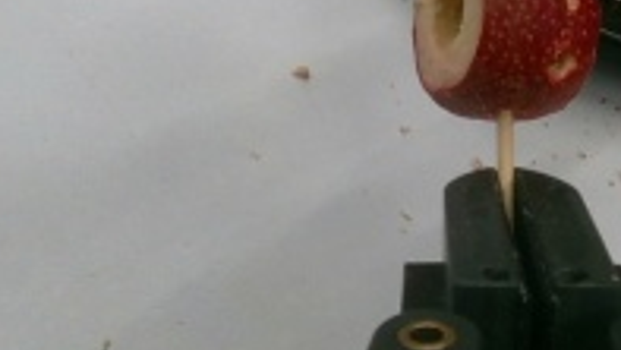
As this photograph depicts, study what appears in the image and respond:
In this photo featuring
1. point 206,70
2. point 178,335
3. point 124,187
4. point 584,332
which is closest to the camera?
point 584,332

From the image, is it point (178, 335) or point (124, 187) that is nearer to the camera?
point (178, 335)

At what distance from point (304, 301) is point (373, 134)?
0.161 feet

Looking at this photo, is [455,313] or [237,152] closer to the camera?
[455,313]

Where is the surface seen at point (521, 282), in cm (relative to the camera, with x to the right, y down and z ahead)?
(2.4, 1.2, 7.6)

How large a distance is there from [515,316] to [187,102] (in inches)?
4.87

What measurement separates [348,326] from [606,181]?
3.02 inches

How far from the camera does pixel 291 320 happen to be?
0.147 metres

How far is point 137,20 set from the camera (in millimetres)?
199

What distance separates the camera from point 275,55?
192 millimetres

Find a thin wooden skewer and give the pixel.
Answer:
(502, 143)

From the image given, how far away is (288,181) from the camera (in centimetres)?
16.7

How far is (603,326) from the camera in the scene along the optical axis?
2.84 inches

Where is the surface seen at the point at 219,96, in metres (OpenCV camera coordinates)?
(-0.022, -0.020, 0.183)

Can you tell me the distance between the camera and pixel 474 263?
80mm

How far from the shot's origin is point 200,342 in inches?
5.71

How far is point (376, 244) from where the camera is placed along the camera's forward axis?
0.516 feet
